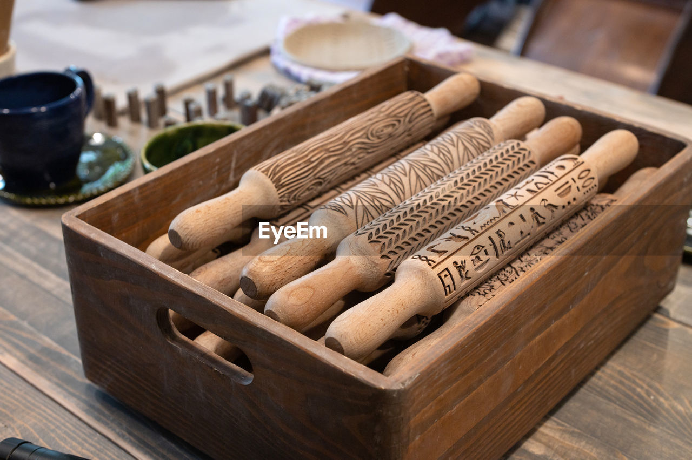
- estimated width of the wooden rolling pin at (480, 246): 4.6 cm
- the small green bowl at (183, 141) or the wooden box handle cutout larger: the small green bowl
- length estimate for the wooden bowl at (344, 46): 18.6 cm
